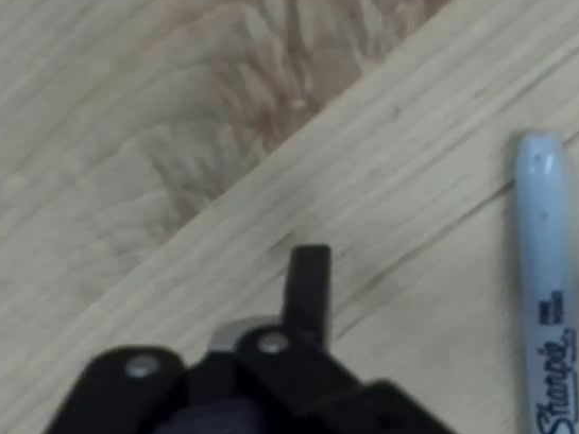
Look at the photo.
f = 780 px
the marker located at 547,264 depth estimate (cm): 15.9
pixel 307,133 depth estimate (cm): 16.1
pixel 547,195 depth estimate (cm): 15.3
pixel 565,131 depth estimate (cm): 15.7
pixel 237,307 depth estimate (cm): 17.6
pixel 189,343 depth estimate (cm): 18.1
